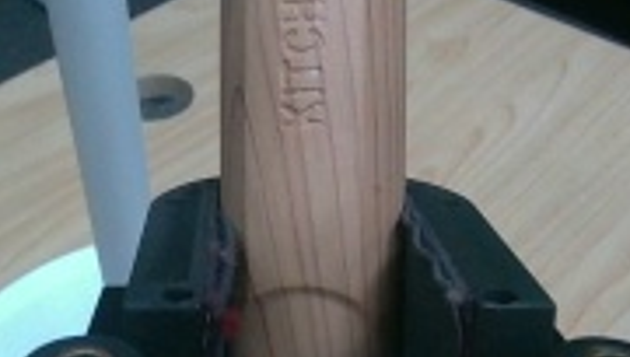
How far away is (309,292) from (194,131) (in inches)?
14.24

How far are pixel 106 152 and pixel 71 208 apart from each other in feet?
0.667

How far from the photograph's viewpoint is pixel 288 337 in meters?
0.096

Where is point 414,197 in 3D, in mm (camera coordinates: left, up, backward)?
(-13, -3, -106)

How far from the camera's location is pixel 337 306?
9.6 cm

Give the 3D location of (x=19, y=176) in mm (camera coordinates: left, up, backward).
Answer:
(165, 1, -408)

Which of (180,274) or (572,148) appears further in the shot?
(572,148)

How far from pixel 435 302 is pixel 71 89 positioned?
0.137 m

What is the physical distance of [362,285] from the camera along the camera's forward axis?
9.7 cm

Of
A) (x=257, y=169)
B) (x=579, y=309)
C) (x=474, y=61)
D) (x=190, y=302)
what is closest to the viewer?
(x=190, y=302)

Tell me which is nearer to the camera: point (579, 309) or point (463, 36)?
point (579, 309)

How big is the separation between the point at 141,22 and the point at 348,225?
468mm

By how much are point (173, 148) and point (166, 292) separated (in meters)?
0.366

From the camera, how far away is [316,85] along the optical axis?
0.098 meters

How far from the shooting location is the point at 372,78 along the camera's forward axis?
10.0 centimetres

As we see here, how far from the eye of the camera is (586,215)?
412 millimetres

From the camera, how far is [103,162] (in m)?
0.206

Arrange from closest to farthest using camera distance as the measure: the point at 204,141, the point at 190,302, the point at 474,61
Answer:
the point at 190,302 → the point at 204,141 → the point at 474,61

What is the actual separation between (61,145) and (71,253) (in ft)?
0.311

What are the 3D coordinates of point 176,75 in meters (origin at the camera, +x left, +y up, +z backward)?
(0.090, 0.066, -0.488)

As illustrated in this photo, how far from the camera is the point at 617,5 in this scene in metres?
1.190

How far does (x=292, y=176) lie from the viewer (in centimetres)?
9.7

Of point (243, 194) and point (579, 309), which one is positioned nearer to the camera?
point (243, 194)
